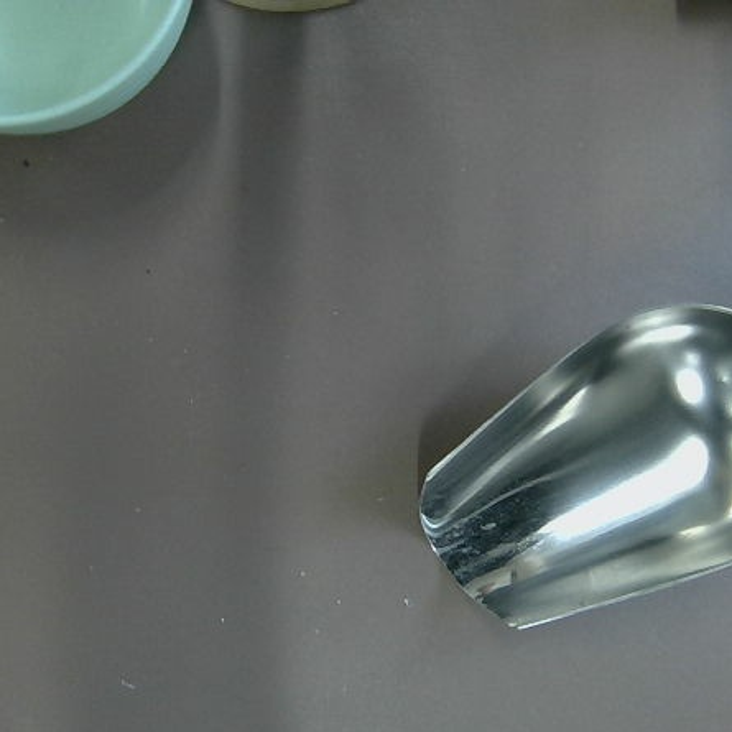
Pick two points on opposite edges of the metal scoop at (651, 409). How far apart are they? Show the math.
Physical size ~ 9.7 cm
Endpoints: (622, 321), (705, 573)
Size in the image = sqrt((705 - 622)**2 + (573 - 321)**2) = 265 px
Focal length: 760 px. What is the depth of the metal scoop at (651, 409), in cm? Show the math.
Distance = focal length * physical size / size in the image = 760 * 9.7 / 265 = 27.8 cm
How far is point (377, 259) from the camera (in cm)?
30.6
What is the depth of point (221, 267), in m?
0.307
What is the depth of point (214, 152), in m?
0.306
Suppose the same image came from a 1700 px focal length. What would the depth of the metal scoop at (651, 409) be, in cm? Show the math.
Distance = focal length * physical size / size in the image = 1700 * 9.7 / 265 = 62.2 cm
